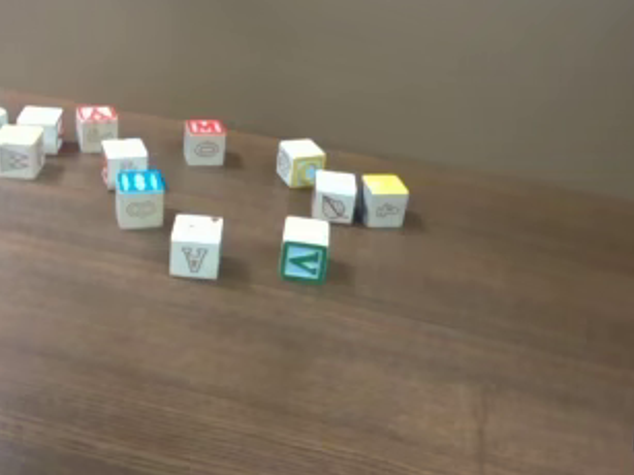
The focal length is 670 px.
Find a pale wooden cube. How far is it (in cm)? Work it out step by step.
Position in the image: (17, 141)
Opposite edges: (18, 127), (18, 178)
Apparent size = 178 - 127 = 51 px
Actual size ≈ 4.0 cm
Depth = focal length * actual size / apparent size = 670 * 4.0 / 51 = 52.5 cm
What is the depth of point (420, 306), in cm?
43.9
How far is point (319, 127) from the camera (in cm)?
64.5
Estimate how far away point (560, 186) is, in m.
0.637
